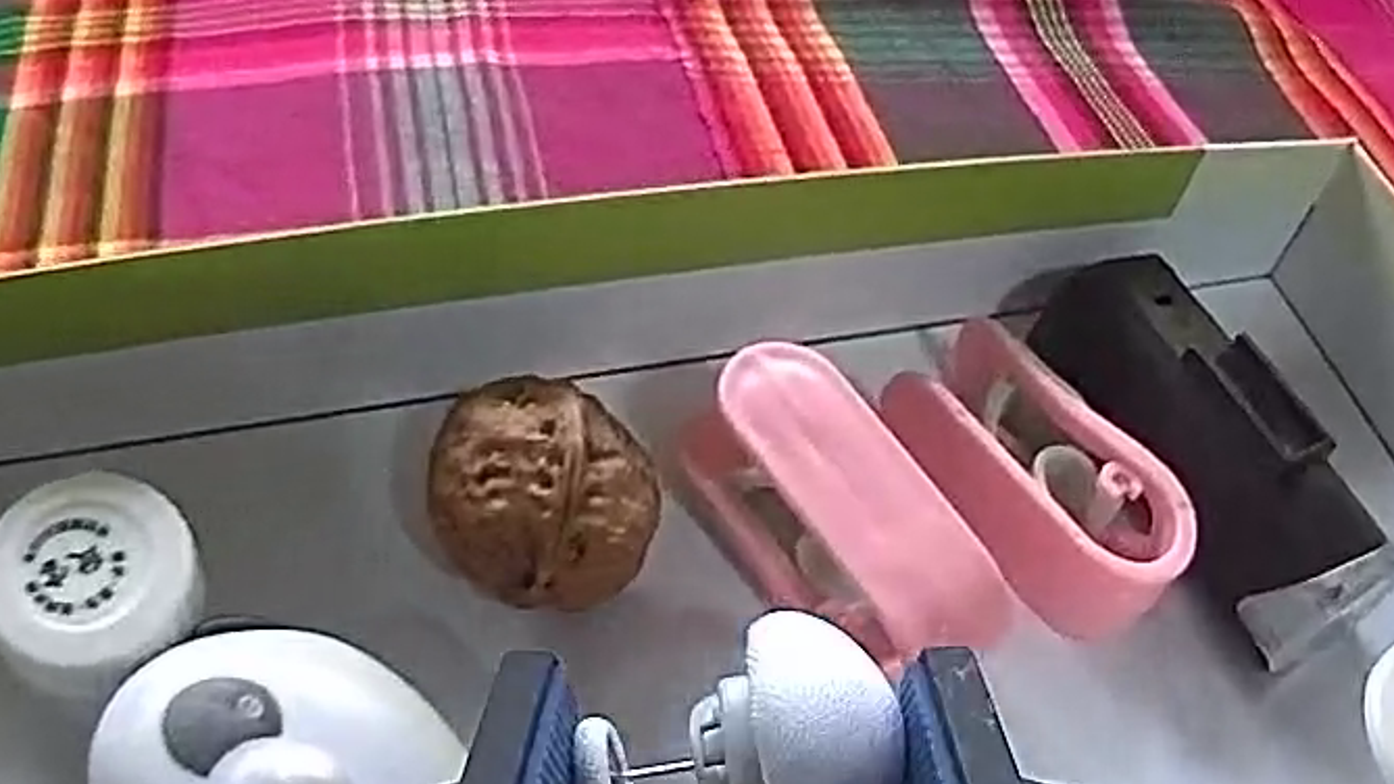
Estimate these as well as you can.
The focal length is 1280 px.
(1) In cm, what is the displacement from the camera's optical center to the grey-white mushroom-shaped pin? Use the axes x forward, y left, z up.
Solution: (10.9, -0.6, -3.4)
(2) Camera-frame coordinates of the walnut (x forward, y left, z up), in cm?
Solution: (14.5, 2.1, -1.5)
